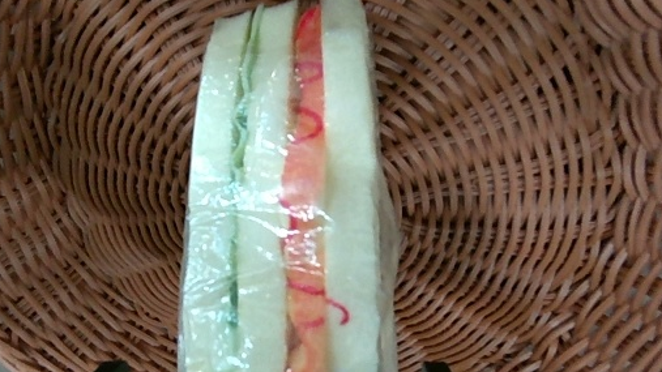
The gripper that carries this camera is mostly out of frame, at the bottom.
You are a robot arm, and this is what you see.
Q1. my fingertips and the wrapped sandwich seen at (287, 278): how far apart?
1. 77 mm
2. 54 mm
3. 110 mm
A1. 2

